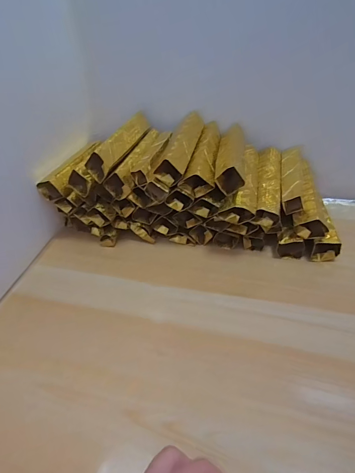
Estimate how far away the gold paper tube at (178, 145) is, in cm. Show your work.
Opposite edges: (198, 114), (162, 182)
Real size ~ 10.0 cm
Size in the image = sqrt((198 - 162)**2 + (182 - 114)**2) = 77 px
Focal length ~ 320 px
Distance = focal length * real size / size in the image = 320 * 10.0 / 77 = 41.6 cm
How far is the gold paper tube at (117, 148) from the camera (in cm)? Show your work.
Opposite edges: (144, 115), (91, 175)
Real size ~ 10.5 cm
Size in the image = sqrt((144 - 91)**2 + (175 - 115)**2) = 80 px
Distance = focal length * real size / size in the image = 320 * 10.5 / 80 = 42.0 cm
